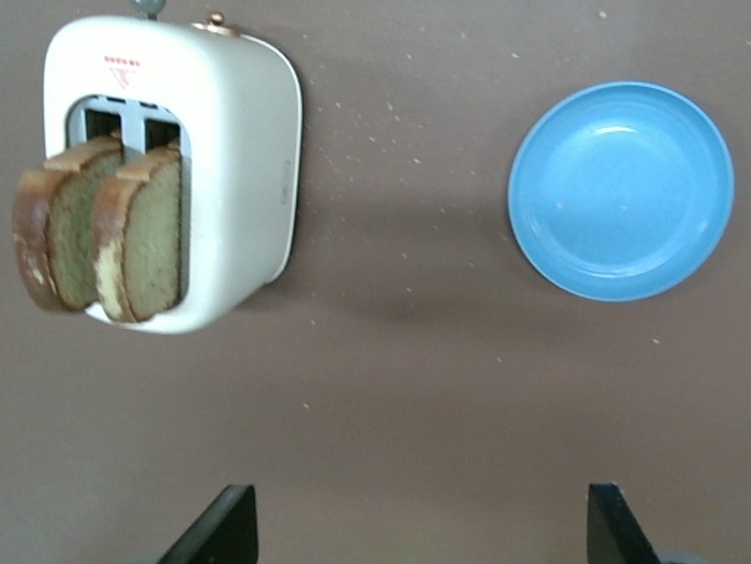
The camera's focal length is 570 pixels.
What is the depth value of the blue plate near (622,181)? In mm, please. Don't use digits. five hundred twenty-four millimetres
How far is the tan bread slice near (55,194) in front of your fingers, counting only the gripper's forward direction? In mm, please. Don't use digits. one hundred seventy-eight millimetres
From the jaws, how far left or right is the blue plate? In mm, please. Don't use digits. right by one hundred sixty millimetres
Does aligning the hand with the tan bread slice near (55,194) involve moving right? no
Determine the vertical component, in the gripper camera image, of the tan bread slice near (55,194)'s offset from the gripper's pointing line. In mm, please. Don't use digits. up by ninety-nine millimetres
